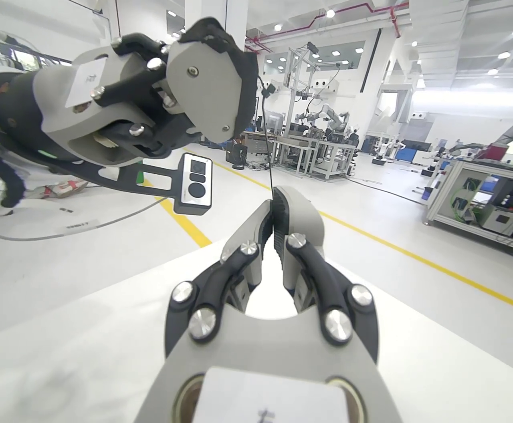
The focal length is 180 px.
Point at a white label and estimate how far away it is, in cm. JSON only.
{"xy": [232, 395], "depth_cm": 4.0}
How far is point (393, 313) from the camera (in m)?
0.344
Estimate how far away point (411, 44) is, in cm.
517.1
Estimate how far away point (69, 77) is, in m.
0.111
